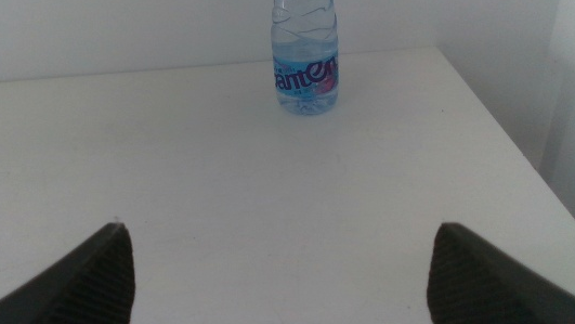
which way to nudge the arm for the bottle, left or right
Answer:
My answer: right.
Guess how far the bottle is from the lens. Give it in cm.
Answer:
Its depth is about 44.6 centimetres.
